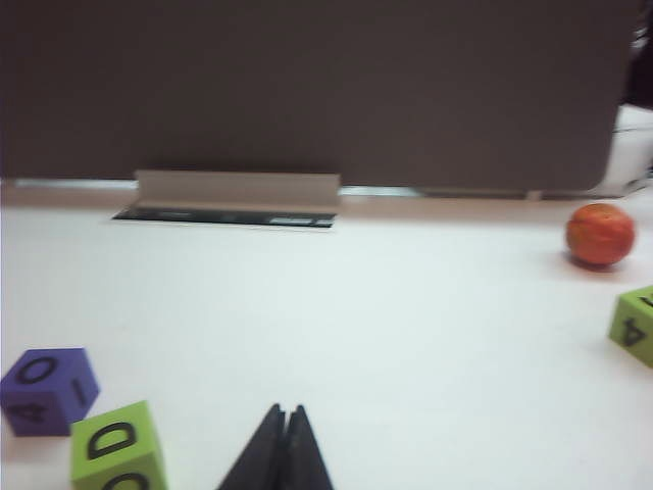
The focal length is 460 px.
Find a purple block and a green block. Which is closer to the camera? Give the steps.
Purple block: pixel (45, 389), depth: about 35.6 cm
Green block: pixel (115, 448), depth: about 30.7 cm
Compare the depths: 30.7 < 35.6
Closer to the camera: green block
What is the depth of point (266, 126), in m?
0.778
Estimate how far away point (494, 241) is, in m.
0.649
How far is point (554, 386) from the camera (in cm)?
40.6
